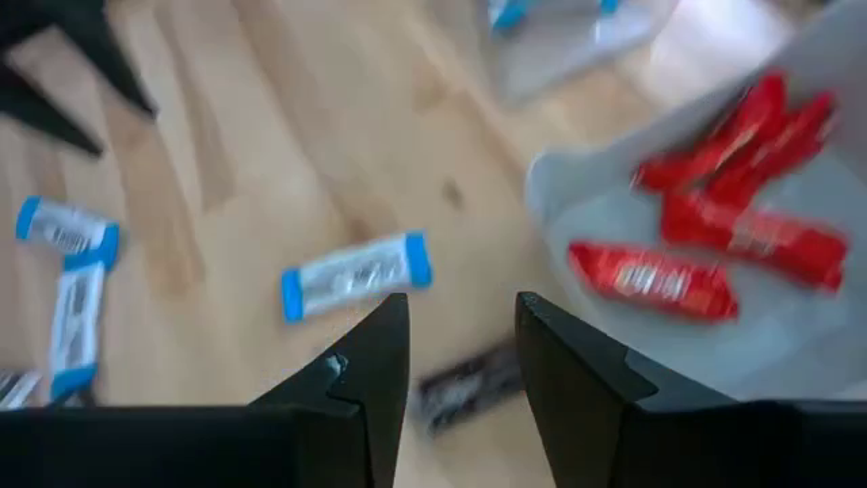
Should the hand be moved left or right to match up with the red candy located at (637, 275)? Right.
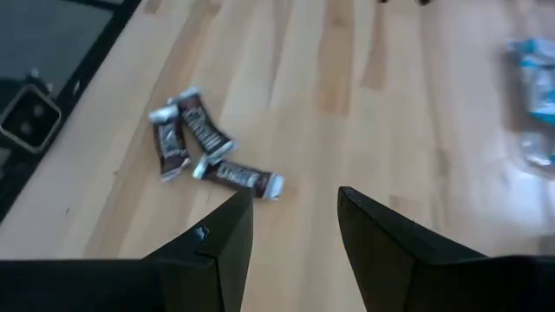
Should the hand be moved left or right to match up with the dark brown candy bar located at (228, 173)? Left.
